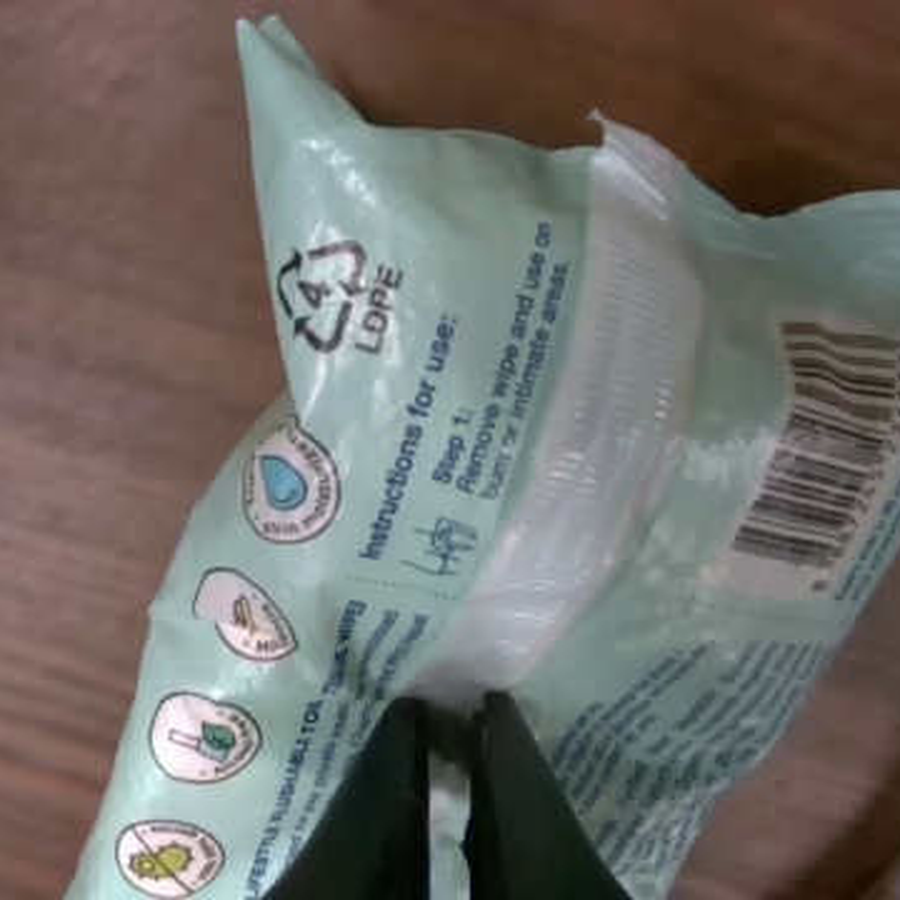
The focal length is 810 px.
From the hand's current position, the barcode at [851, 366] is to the right.
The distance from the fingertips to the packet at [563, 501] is 34 mm.
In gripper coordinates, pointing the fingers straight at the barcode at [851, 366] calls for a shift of 41 mm to the right and 44 mm up.
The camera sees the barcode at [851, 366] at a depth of 81 mm.
